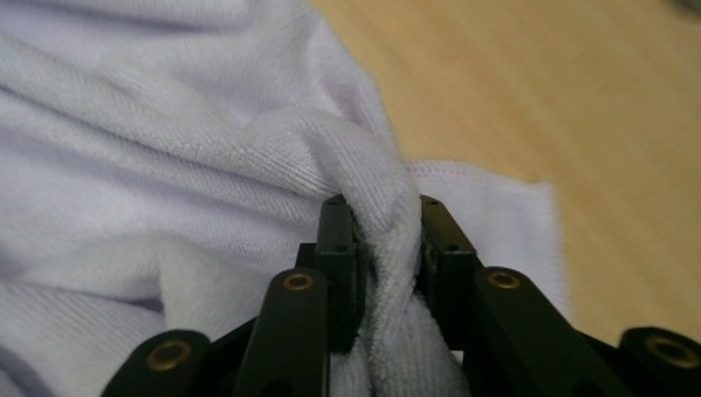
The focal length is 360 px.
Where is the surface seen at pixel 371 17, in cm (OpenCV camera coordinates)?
(1.0, -8.1, 16.1)

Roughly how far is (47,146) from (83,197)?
0.021 m

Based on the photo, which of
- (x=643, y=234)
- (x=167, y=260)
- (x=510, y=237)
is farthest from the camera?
(x=643, y=234)

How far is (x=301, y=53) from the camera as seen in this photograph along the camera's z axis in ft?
0.435

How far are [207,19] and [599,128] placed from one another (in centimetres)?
18.1

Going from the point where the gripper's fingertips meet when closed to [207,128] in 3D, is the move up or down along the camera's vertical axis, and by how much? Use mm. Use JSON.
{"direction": "up", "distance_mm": 29}

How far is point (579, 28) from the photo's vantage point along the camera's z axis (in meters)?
0.186

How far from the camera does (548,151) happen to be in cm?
16.5

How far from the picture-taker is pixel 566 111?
172mm

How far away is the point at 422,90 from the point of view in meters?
0.158

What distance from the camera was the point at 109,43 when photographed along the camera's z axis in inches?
4.53

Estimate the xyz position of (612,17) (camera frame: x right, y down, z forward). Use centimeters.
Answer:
(14.2, -9.8, 19.3)

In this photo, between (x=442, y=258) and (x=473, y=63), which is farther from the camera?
(x=473, y=63)

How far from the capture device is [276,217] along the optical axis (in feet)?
0.372

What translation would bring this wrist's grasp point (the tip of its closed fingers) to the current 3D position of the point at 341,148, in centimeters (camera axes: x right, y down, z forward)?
(-1.1, -2.1, -1.1)

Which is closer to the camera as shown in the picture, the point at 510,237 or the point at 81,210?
the point at 81,210

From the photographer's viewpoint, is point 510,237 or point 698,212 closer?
point 510,237

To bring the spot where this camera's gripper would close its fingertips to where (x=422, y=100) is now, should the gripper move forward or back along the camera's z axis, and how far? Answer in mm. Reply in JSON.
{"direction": "forward", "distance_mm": 45}

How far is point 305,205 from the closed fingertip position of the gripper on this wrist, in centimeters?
2.3

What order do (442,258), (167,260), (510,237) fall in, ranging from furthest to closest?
(510,237)
(167,260)
(442,258)

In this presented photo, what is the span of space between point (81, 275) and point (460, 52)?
16.8cm

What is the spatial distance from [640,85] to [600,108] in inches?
1.25

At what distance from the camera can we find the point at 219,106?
0.420 feet

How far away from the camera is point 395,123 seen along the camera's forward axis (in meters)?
0.151

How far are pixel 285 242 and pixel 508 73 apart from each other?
134 millimetres

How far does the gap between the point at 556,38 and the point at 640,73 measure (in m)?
0.051

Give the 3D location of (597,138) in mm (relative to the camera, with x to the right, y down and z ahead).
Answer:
(120, -29, 173)
